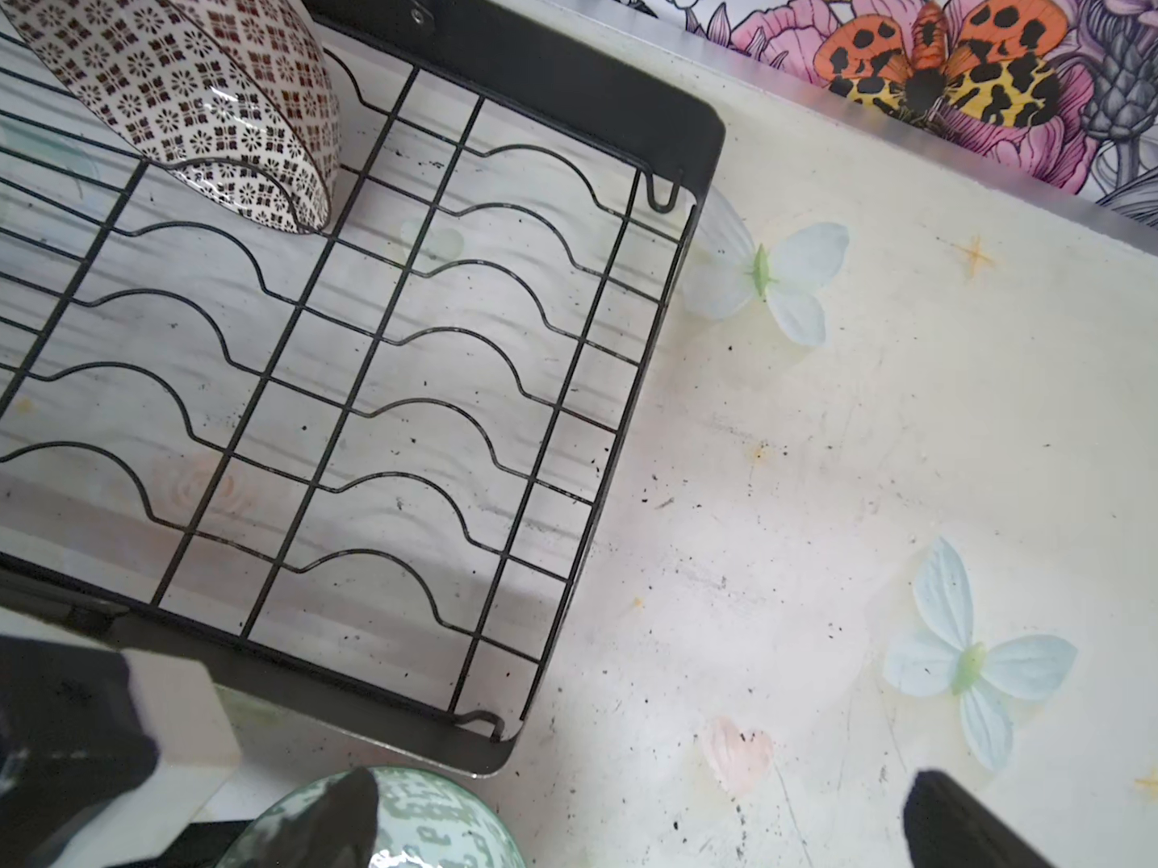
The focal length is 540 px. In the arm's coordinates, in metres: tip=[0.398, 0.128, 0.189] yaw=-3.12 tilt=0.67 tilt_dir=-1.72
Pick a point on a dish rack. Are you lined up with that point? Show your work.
Dish rack: at (235, 442)
Spot straight below the gripper: (590, 675)
Gap right in the picture: about -0.163 m
Gap up in the picture: about 0.102 m
Picture right, in the arm's axes = (cos(yaw), sin(yaw)) = (cos(-3.12), sin(-3.12)) = (-1.000, -0.022)
Picture up, in the arm's axes = (-sin(yaw), cos(yaw)) = (0.022, -1.000)
Move = gap right * picture right + gap up * picture up = -0.163 * (-1.000, -0.022) + 0.102 * (0.022, -1.000) = (0.165, -0.098) m
Goal = tip + move = (0.398, 0.128) + (0.165, -0.098) = (0.563, 0.030) m
Distance to move = sqrt(0.165^2 + (-0.098)^2) = 0.192 m
Lined up (within 0.02 m)? 0.192 >= 0.02, so no
